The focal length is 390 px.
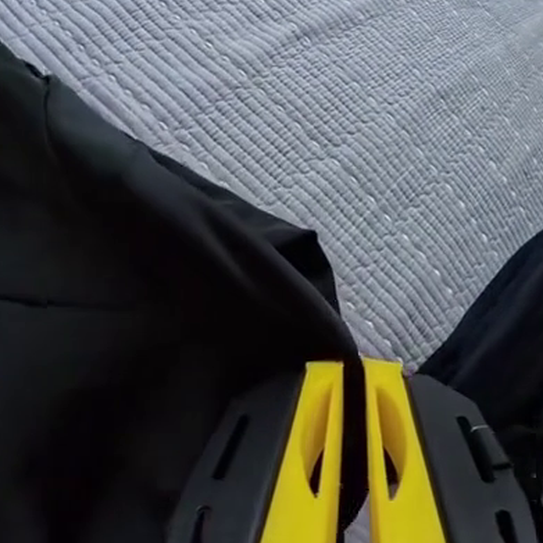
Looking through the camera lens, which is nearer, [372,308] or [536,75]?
[372,308]

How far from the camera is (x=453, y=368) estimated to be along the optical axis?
249 millimetres

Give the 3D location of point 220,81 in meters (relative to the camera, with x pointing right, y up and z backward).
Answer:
(-0.044, 0.146, -0.290)

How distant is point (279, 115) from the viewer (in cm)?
29.8

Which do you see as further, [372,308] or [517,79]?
[517,79]

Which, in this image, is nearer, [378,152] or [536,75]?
[378,152]

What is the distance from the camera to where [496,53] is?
1.373 feet

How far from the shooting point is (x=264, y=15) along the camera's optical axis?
0.322 metres

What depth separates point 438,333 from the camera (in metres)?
0.290

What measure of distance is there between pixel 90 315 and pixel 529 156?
46.3cm

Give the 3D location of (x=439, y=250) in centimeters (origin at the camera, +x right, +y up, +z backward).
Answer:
(14.0, 2.2, -31.0)

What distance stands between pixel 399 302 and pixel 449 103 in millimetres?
228

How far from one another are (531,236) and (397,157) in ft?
0.593

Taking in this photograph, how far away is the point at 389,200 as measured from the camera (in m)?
0.308

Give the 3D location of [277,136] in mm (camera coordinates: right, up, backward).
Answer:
(1, 101, -292)

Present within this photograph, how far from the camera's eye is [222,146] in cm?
27.8

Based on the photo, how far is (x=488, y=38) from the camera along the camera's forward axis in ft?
1.382

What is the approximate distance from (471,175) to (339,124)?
142 millimetres

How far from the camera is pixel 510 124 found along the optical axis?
38.9 centimetres

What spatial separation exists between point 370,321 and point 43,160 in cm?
23.9

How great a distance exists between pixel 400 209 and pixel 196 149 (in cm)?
16.4
